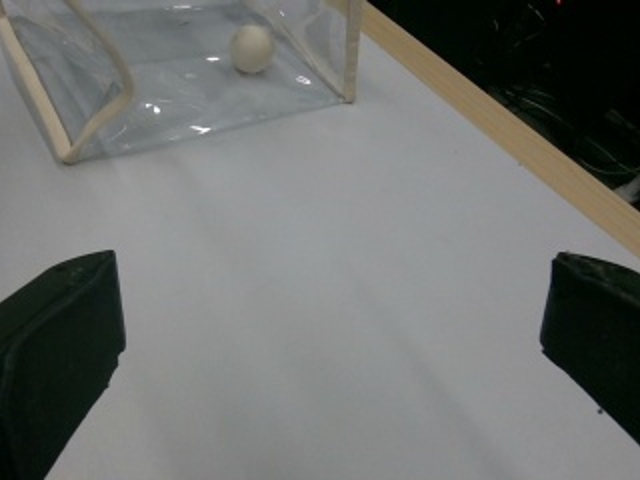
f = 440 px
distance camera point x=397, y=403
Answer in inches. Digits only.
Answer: 9.1
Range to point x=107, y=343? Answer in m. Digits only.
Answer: 0.076
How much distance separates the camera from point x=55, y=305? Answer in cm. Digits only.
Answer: 6.2
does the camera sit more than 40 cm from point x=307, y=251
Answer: no
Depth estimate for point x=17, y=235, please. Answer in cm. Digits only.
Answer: 24.2
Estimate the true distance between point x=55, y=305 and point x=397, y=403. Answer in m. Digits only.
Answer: 0.202
